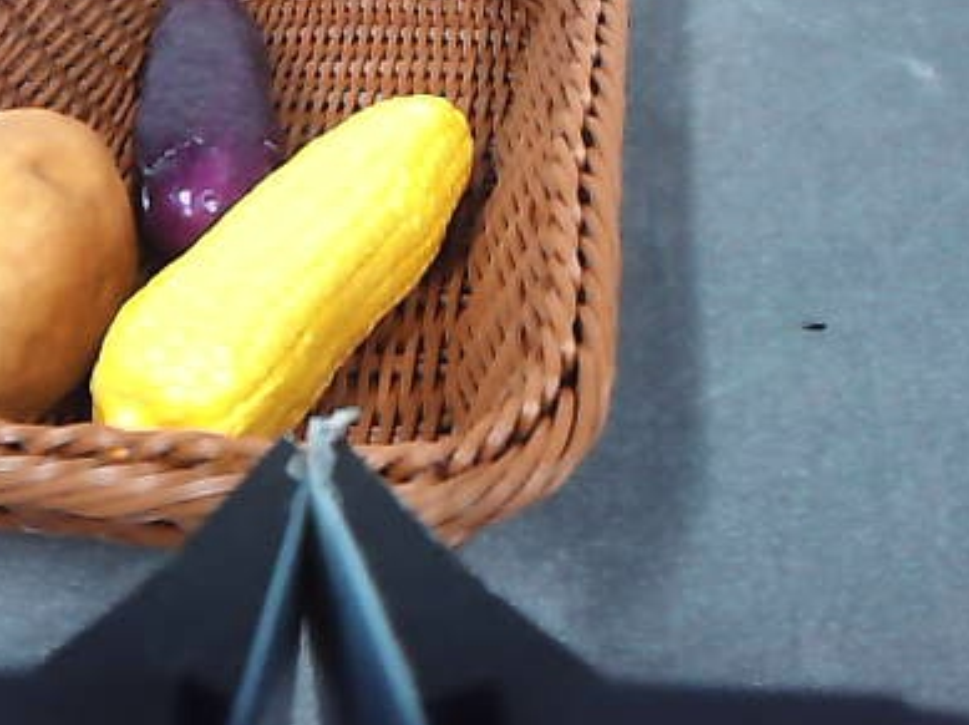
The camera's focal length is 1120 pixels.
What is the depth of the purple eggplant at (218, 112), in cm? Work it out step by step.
True span ≈ 3.7 cm
Edges: (137, 118), (273, 108)
Span in pixels = √((273 − 137)² + (118 − 108)²) = 136 px
Depth = focal length × true span ÷ span in pixels = 1120 × 3.7 ÷ 136 = 30.5 cm
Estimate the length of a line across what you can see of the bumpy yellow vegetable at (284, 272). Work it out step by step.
True span ≈ 4.1 cm
Edges: (230, 212), (352, 347)
Span in pixels = √((352 − 230)² + (347 − 212)²) = 182 px
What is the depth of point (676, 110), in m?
0.351
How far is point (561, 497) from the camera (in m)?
0.249
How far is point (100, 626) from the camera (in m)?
0.085
